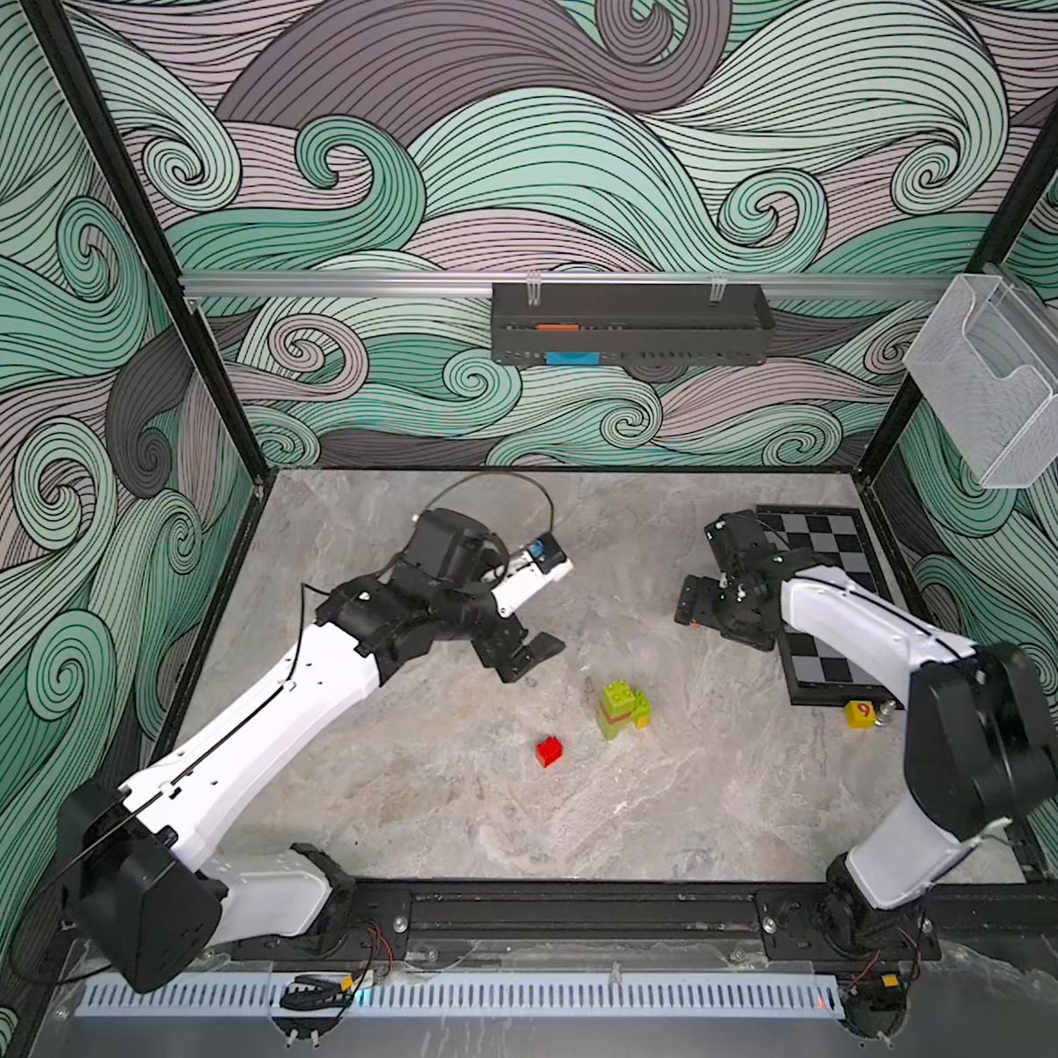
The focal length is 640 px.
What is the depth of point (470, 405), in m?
1.17
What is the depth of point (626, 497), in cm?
120.0
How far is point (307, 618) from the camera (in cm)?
103.0
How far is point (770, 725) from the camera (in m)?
0.91
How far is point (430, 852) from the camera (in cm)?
80.5
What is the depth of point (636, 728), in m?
0.91
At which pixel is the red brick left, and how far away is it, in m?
(549, 751), 0.865 m
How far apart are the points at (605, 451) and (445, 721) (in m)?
0.60
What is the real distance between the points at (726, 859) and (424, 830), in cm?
38.2
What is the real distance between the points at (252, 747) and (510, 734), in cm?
50.8
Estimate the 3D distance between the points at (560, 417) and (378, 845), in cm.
75.6
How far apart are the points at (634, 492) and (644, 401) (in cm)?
16.8
